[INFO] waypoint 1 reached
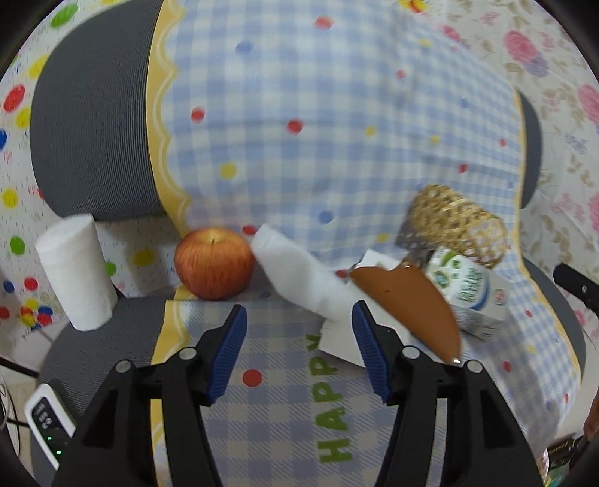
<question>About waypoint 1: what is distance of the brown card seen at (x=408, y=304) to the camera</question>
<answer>Roughly 20.1 centimetres.</answer>
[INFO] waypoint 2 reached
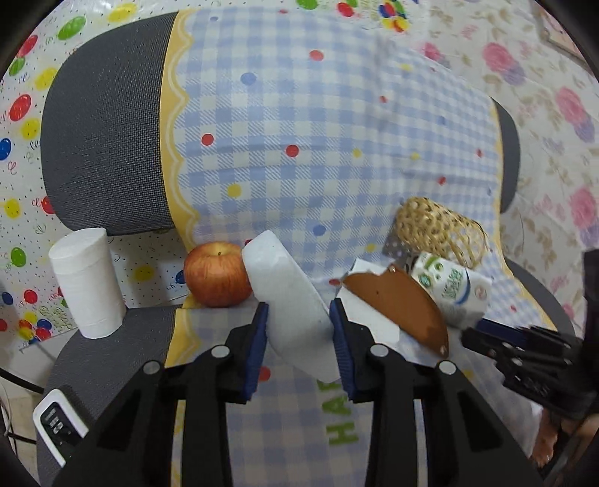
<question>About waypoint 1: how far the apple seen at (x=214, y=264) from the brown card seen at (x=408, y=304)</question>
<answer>Roughly 18.6 centimetres.</answer>
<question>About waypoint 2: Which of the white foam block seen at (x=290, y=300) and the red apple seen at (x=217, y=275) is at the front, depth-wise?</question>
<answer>The white foam block.</answer>
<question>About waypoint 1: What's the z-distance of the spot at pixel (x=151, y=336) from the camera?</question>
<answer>Roughly 17.9 centimetres.</answer>
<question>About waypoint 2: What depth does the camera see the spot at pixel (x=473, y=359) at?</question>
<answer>Roughly 17.6 centimetres.</answer>
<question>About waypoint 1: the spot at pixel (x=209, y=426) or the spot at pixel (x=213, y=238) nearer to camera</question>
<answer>The spot at pixel (x=209, y=426).</answer>
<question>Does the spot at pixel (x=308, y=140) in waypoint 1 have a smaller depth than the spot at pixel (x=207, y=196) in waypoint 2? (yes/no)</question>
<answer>Yes.</answer>
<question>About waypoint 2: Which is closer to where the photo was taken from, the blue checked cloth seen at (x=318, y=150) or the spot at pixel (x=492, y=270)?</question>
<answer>The blue checked cloth seen at (x=318, y=150).</answer>
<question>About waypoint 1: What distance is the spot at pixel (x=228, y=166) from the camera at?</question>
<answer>Roughly 18.8 centimetres.</answer>
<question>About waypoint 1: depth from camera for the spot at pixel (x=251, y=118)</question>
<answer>Roughly 16.7 centimetres.</answer>
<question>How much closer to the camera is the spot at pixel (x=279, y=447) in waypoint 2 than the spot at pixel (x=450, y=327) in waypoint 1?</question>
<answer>4.9 centimetres.</answer>
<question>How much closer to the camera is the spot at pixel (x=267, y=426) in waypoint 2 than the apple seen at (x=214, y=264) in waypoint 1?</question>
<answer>5.7 centimetres.</answer>
